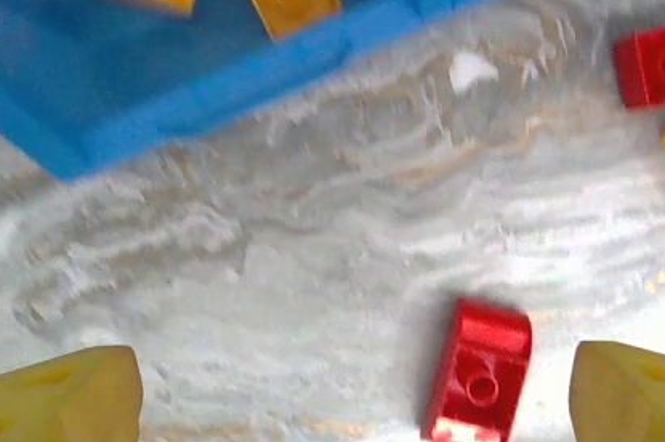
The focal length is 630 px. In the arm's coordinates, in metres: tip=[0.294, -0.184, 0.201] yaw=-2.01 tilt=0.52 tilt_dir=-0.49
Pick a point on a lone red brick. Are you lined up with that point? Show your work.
Lone red brick: pixel (478, 375)
Spot straight below the gripper: (341, 252)
Gap right in the picture ~ 0.056 m
Gap up in the picture ~ -0.048 m
Picture right, in the arm's axes = (cos(yaw), sin(yaw)) = (cos(-2.01), sin(-2.01)) = (-0.425, -0.905)
Picture up, in the arm's axes = (-sin(yaw), cos(yaw)) = (0.905, -0.425)
Move = gap right * picture right + gap up * picture up = 0.056 * (-0.425, -0.905) + (-0.048) * (0.905, -0.425) = (-0.067, -0.030) m
New position = tip + move = (0.294, -0.184) + (-0.067, -0.030) = (0.227, -0.214) m
Length of the move = sqrt((-0.067)**2 + (-0.030)**2) = 0.073 m
Lined up (within 0.02 m)? 0.073 >= 0.02, so no
